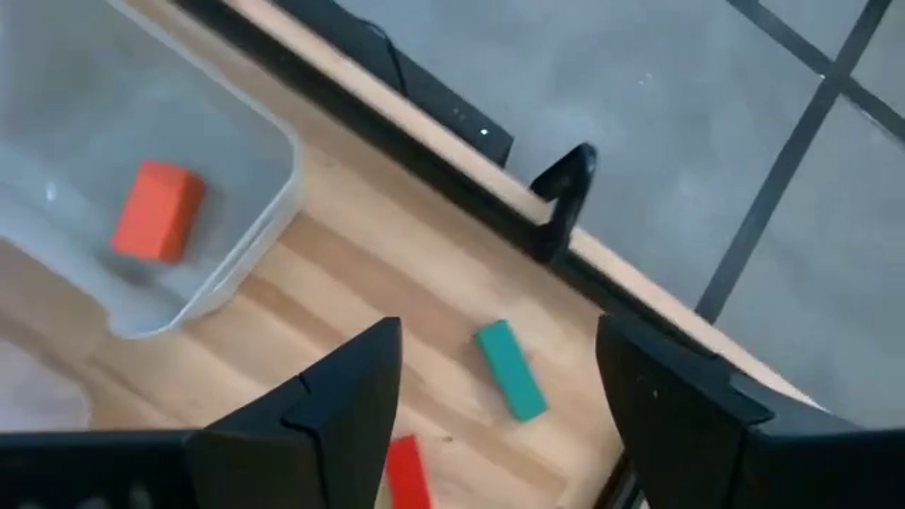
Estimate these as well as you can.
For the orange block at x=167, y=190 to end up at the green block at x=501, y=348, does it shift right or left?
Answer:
right
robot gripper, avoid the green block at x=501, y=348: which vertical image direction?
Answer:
up
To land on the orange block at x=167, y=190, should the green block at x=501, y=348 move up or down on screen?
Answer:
up
